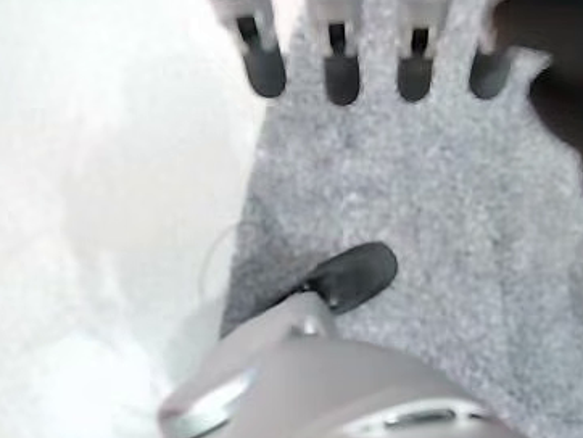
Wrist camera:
### How far from the camera would you say pixel <68, 240> is?
a) 1211 mm b) 728 mm c) 2014 mm
b

### Estimate depth: pixel <297, 90>.
a) 3312 mm b) 692 mm c) 1514 mm d) 7244 mm
b

### distance camera pixel <128, 430>
a) 373 mm b) 2377 mm c) 1282 mm d) 692 mm
d

### the depth at pixel <202, 74>?
a) 1404 mm b) 372 mm c) 722 mm
c

### Looking at this photo, what's the depth of pixel <384, 237>?
a) 1365 mm b) 653 mm
b

